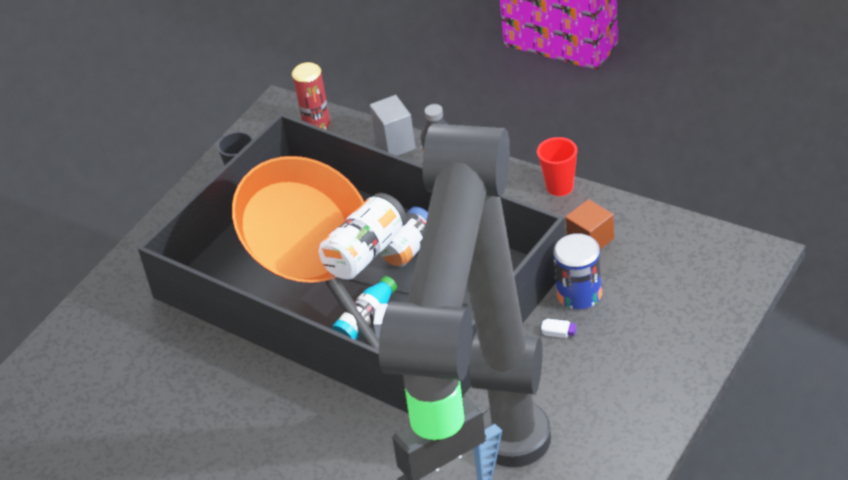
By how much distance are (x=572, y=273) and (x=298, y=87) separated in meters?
0.70

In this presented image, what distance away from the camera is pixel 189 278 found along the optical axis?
2.83 metres

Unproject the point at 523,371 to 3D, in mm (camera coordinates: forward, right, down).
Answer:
(2459, 144, 191)

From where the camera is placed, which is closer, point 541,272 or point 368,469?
point 368,469

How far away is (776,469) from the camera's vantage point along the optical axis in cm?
328.6

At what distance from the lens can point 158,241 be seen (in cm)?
289.7

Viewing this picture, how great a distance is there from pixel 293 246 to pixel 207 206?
20.0 centimetres

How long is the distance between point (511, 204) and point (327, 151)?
399 mm

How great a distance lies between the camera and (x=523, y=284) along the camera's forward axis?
9.054ft

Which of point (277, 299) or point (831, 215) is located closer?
point (277, 299)

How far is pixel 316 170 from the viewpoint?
9.629 ft

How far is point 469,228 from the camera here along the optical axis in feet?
6.74

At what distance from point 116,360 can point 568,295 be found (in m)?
0.77

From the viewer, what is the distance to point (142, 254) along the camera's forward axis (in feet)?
9.41

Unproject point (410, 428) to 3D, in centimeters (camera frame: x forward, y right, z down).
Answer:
(208.2, -1.7, 23.1)

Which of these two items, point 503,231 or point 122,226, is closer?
point 503,231

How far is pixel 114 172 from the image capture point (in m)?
4.16

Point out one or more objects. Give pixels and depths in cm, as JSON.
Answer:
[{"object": "can", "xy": [577, 271], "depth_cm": 275.1}, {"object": "jar", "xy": [362, 236], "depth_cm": 279.0}]
